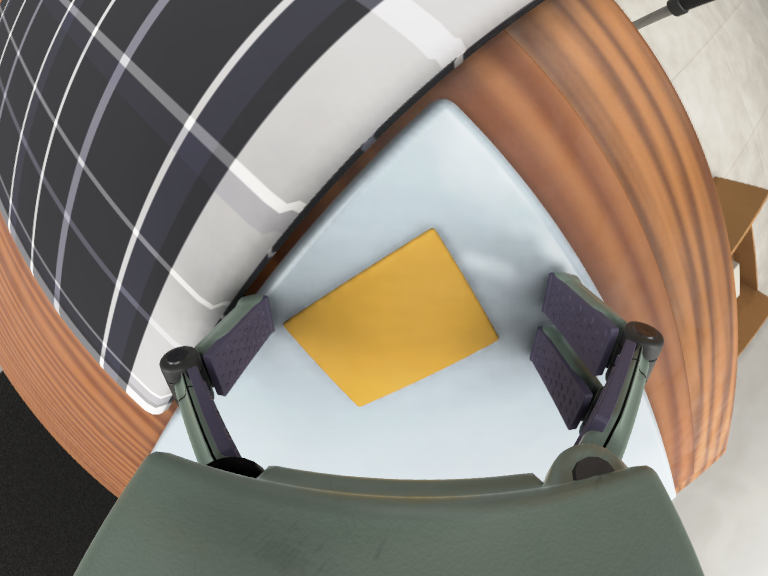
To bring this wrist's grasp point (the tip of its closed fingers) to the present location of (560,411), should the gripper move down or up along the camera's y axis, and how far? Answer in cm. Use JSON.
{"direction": "down", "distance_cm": 3.5}

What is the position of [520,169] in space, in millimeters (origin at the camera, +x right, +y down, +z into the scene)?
(56, -48, 110)

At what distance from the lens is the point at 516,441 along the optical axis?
0.163 metres

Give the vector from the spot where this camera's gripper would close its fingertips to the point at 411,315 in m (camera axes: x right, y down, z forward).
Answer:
(0.002, -0.001, -0.002)

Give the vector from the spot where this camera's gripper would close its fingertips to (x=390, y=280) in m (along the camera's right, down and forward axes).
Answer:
(-0.007, -0.015, -0.007)

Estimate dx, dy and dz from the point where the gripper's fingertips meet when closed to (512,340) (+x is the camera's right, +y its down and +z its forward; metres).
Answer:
(0.051, 0.012, 0.004)

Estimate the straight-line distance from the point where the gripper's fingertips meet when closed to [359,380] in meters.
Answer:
0.041

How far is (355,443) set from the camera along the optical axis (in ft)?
0.556

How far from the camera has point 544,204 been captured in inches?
4.53

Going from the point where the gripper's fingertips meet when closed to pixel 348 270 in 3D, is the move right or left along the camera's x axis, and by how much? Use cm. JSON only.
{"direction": "left", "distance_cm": 2.4}

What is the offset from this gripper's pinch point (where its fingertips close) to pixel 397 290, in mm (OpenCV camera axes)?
(-4, -11, -6)

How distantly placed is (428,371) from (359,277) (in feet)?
0.182

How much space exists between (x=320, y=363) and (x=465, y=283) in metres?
0.077

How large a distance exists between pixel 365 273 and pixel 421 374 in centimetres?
5.6

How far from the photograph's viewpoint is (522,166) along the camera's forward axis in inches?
4.32

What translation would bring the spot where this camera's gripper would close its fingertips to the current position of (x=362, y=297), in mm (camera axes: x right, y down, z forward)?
(-18, -8, -3)

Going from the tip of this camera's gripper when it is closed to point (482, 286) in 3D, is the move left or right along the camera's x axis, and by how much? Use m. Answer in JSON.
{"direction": "right", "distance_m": 0.032}

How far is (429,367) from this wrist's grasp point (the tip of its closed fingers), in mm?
29

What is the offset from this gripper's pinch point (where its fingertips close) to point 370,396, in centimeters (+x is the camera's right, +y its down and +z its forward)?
(-1.6, 4.2, 1.8)

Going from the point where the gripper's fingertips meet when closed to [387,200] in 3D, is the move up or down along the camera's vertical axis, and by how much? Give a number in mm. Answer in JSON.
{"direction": "up", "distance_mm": 45}
